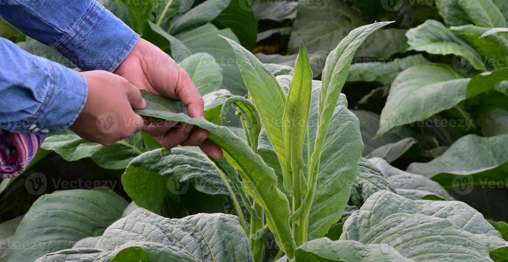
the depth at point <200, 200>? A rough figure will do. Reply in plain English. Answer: Seen from the camera, point <200, 200> lies at a depth of 125 centimetres.
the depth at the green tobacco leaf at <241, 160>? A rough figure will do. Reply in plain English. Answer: Seen from the camera, the green tobacco leaf at <241, 160> lies at a depth of 86 centimetres.
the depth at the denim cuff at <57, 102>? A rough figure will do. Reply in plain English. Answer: Seen from the camera, the denim cuff at <57, 102> lies at a depth of 85 centimetres.
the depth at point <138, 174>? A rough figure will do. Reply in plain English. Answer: Seen from the camera, point <138, 174> lies at a depth of 116 centimetres.
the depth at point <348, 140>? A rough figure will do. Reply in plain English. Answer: Seen from the camera, point <348, 140> lies at a depth of 94 centimetres.
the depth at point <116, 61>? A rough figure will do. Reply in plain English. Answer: Seen from the camera, point <116, 61> lies at a depth of 109 centimetres.
